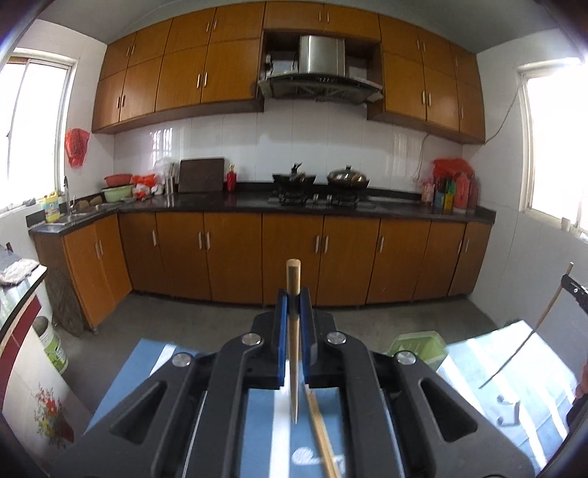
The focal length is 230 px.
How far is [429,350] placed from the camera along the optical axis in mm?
317

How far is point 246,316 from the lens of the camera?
153.1cm

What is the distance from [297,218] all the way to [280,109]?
40.30 inches

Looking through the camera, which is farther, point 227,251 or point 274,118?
point 274,118

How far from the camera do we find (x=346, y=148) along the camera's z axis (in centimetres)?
179.7

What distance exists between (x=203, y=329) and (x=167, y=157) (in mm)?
1530

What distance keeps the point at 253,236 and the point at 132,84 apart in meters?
1.712

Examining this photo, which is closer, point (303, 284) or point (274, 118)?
point (303, 284)

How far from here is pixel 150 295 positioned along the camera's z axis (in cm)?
160.0

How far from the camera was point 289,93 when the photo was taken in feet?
4.930

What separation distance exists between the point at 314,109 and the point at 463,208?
1.574 metres

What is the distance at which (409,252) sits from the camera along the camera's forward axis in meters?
1.482

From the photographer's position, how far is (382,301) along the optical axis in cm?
162.1

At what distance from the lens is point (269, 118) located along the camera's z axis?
1.711 m

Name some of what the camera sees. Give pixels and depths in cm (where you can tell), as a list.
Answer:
- bucket (52, 346)
- grey floor (202, 313): 151.8 cm
- wooden chopstick (293, 353)
- blue striped tablecloth (147, 364): 36.5 cm
- green perforated holder (419, 344): 32.3 cm

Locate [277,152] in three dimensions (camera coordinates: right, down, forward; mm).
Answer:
(-132, -739, 1800)

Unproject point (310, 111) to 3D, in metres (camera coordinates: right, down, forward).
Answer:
(0.145, -1.091, 1.694)

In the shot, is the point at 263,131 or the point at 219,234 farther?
the point at 263,131
